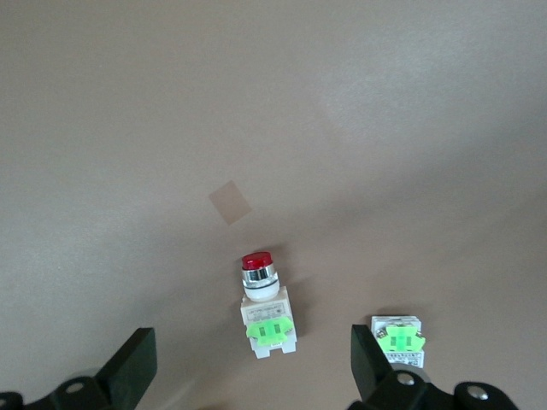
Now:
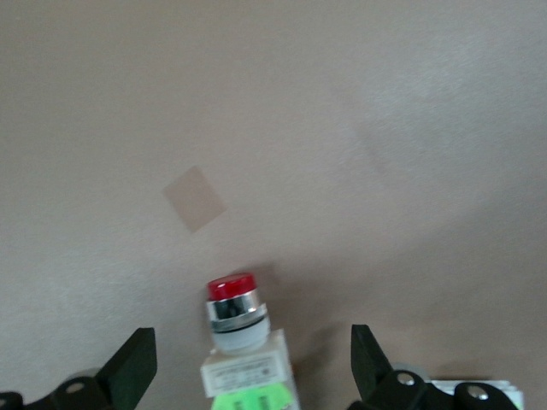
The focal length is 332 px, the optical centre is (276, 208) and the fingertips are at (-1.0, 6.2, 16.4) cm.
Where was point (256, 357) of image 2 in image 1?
[273, 302]
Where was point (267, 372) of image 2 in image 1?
[279, 311]
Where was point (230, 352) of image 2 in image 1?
[257, 300]
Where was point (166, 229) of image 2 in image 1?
[211, 222]
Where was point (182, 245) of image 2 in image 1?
[222, 232]
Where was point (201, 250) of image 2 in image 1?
[234, 236]
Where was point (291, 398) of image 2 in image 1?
[292, 325]
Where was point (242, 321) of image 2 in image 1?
[263, 283]
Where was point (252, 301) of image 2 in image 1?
[270, 270]
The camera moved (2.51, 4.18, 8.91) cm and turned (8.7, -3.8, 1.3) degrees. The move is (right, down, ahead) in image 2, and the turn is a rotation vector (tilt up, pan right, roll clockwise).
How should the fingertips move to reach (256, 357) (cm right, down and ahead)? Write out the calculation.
In image 1: (273, 302)
Lens distortion: small
With the camera's turn undone = (273, 302) rotated by (-8.7, 3.8, -1.3) degrees = (298, 359)
Parallax in x = 298 - 256 = 42 px
Pixels from centre = 298 - 276 = 22 px
Depth = (focal length * move right - pixels from centre * move ahead) / parallax = (332 * 2.51 - 22 * 8.91) / 42 = (833.32 - 196.02) / 42 = 637.3 / 42 = 15.2 cm
Right of the camera = (x - centre x) * depth / focal length = (256 - 276) * 15.2 / 332 = -0.9 cm
Down from the camera = (y - centre y) * depth / focal length = (357 - 208) * 15.2 / 332 = 6.8 cm
From the fingertips = (right, down, depth) - fingertips = (-0.9, 6.8, 15.2) - (-1.0, 6.2, 16.4) = (0.1, 0.6, -1.2) cm
If I closed now, would that point be between the fingertips? yes
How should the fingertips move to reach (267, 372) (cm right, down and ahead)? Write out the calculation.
In image 1: (279, 311)
Lens distortion: small
With the camera's turn undone = (279, 311) rotated by (-8.7, 3.8, -1.3) degrees = (305, 370)
Parallax in x = 305 - 267 = 38 px
Pixels from centre = 305 - 276 = 29 px
Depth = (focal length * move right - pixels from centre * move ahead) / parallax = (332 * 2.51 - 29 * 8.91) / 38 = (833.32 - 258.39) / 38 = 574.93 / 38 = 15.1 cm
Right of the camera = (x - centre x) * depth / focal length = (267 - 276) * 15.1 / 332 = -0.4 cm
Down from the camera = (y - centre y) * depth / focal length = (372 - 208) * 15.1 / 332 = 7.5 cm
From the fingertips = (right, down, depth) - fingertips = (-0.4, 7.5, 15.1) - (-1.0, 6.2, 16.4) = (0.6, 1.3, -1.3) cm
If I closed now, would that point be between the fingertips? maybe
